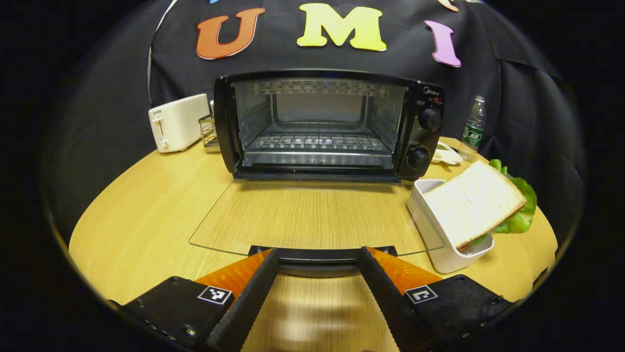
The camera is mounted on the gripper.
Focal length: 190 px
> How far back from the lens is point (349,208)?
around 24.3 cm
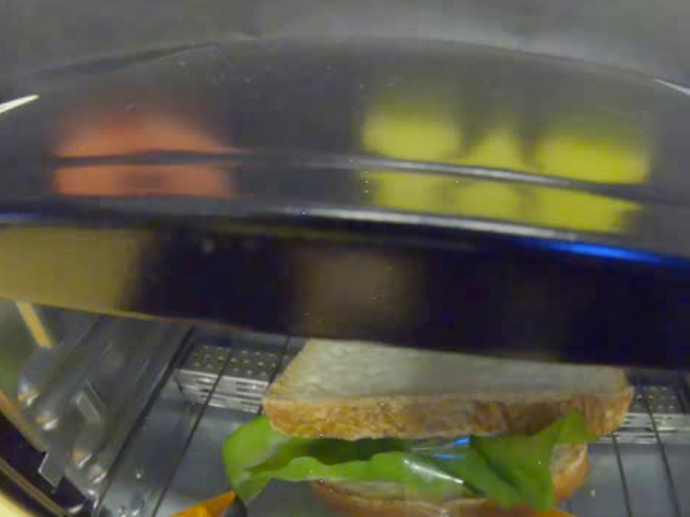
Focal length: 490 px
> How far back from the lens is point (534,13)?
around 37.5 cm
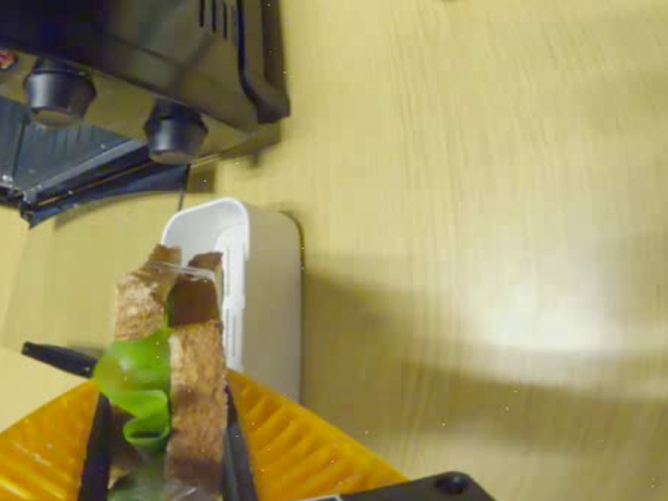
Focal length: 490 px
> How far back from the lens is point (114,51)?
around 18.2 cm
